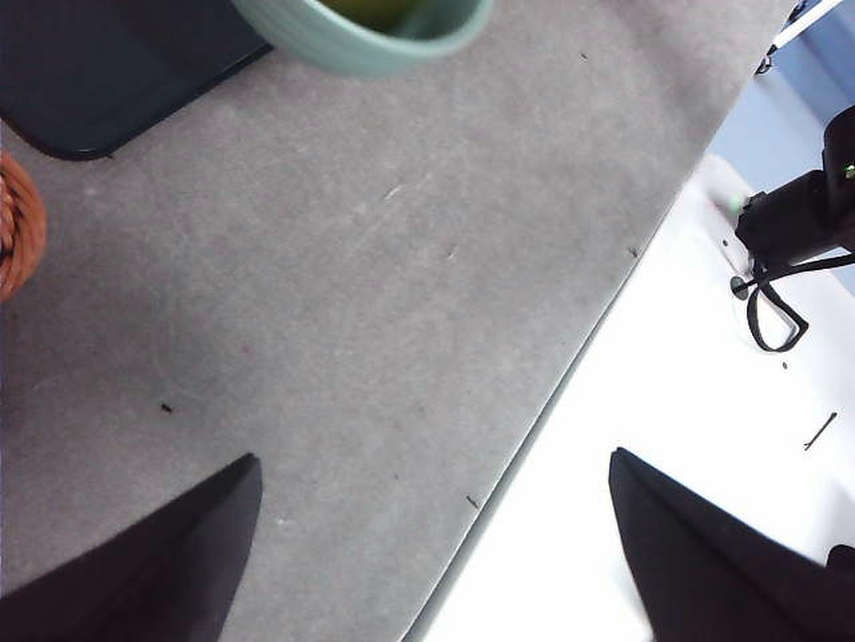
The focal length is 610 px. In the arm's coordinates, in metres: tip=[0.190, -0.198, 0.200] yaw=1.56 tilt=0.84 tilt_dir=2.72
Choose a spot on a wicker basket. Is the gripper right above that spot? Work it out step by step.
Wicker basket: pixel (22, 207)
Where the gripper would land: (283, 527)
Offset right in the picture: about -0.111 m
Offset up in the picture: about 0.099 m
Picture right, in the arm's axes = (cos(yaw), sin(yaw)) = (cos(1.56), sin(1.56)) = (0.011, 1.000)
Picture up, in the arm's axes = (-sin(yaw), cos(yaw)) = (-1.000, 0.011)
Move = offset right * picture right + offset up * picture up = -0.111 * (0.011, 1.000) + 0.099 * (-1.000, 0.011) = (-0.100, -0.110) m
New position = tip + move = (0.190, -0.198) + (-0.100, -0.110) = (0.090, -0.308) m
Length of the move = sqrt((-0.100)^2 + (-0.110)^2) = 0.149 m
Lined up (within 0.02 m)? 0.149 >= 0.02, so no
